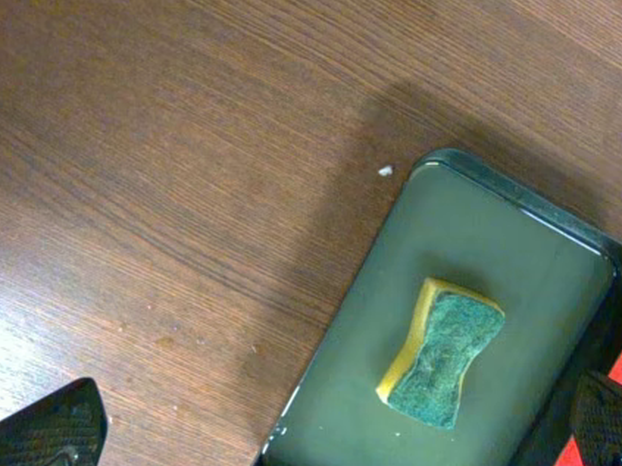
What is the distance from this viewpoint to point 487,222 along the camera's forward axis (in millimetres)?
337

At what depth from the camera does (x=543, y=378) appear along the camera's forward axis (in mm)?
349

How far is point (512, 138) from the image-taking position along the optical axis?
333 millimetres

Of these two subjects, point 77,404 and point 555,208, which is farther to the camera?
point 555,208

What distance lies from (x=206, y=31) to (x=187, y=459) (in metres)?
0.305

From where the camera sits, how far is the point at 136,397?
1.154 feet

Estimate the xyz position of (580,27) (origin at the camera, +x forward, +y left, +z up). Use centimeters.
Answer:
(32.6, -19.2, 14.7)

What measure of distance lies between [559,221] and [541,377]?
11.9 centimetres

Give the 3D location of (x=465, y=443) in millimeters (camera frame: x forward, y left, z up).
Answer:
(354, -118, -160)

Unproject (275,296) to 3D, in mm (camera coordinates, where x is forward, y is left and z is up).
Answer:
(344, 25, -45)

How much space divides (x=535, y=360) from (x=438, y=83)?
21.7 centimetres

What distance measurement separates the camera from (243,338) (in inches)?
13.68

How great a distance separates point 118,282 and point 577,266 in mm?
331

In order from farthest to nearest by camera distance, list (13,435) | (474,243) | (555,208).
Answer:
(474,243) > (555,208) > (13,435)

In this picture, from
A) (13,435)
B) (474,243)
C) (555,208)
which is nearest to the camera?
(13,435)

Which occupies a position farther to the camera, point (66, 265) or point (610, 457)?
point (66, 265)

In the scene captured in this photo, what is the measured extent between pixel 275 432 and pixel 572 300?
241mm

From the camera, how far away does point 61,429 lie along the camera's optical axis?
8.3 centimetres

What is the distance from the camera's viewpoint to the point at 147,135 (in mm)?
332

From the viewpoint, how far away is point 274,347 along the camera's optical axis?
0.348m

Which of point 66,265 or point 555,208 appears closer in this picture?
point 555,208

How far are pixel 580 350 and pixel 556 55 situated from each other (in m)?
0.217

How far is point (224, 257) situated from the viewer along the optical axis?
1.120ft
